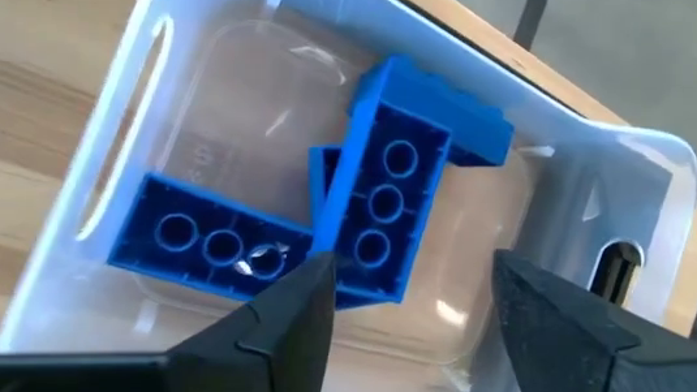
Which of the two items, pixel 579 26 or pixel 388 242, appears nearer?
pixel 388 242

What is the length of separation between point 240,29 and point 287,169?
0.194 feet

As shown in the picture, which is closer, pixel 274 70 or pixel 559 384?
pixel 559 384

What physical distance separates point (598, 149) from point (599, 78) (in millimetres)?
1453

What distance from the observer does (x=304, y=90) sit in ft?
0.599

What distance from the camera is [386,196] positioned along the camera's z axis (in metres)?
0.154

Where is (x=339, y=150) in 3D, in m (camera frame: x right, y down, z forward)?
(-0.003, -0.018, 0.164)

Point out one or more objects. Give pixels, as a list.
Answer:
- tray [124,130]

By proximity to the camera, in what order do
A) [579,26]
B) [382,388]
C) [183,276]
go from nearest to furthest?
[183,276], [382,388], [579,26]

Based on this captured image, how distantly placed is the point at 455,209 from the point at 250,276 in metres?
0.113

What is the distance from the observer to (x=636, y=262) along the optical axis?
178mm

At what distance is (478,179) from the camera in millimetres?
220

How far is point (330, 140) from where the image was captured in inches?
7.43

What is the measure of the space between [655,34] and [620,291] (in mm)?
1745

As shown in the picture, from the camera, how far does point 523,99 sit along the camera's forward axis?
0.166m

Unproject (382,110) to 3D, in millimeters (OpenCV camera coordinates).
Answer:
(13, -32, 159)

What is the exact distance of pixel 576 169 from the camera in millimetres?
217

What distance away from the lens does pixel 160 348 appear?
0.175 metres
